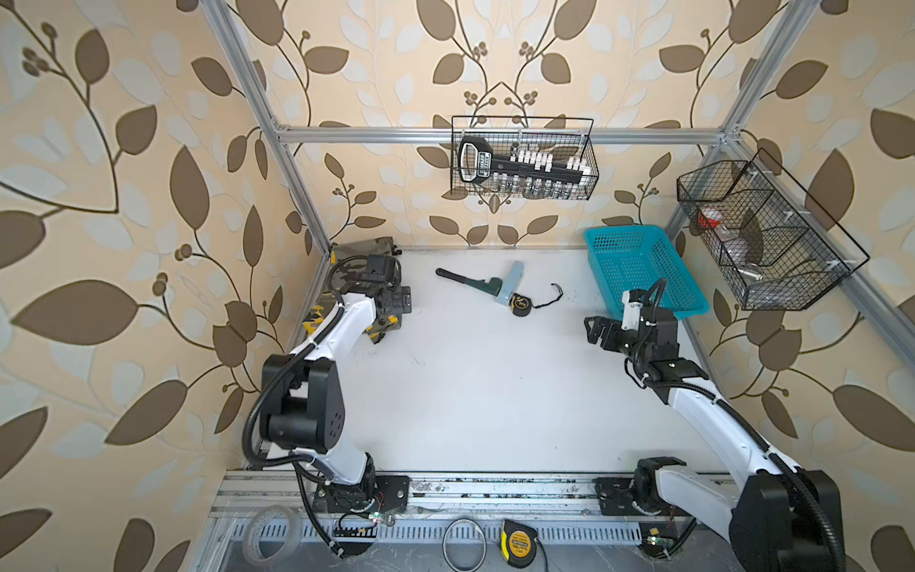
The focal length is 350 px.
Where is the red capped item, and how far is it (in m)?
(711, 218), 0.821 m
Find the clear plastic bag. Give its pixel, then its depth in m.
(736, 250), 0.815 m
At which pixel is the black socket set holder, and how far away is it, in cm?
(477, 163), 86.6 cm
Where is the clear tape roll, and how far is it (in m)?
(271, 536), 0.714 m
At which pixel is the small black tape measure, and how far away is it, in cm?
(520, 305), 103.9 cm
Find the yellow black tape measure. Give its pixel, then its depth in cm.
(517, 543), 67.7 cm
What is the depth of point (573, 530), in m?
0.718
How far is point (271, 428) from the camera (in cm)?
46.4
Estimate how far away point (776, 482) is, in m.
0.408
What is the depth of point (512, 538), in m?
0.680
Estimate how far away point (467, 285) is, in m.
1.126
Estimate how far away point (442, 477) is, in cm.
78.5
